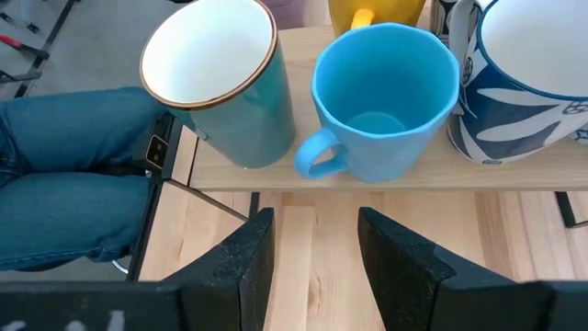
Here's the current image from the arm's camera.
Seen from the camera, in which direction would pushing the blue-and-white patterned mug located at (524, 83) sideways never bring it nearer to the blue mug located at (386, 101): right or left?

right

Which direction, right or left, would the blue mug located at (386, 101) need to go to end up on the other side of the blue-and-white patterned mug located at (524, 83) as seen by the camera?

right

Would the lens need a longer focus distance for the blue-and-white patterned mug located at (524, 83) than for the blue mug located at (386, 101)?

no

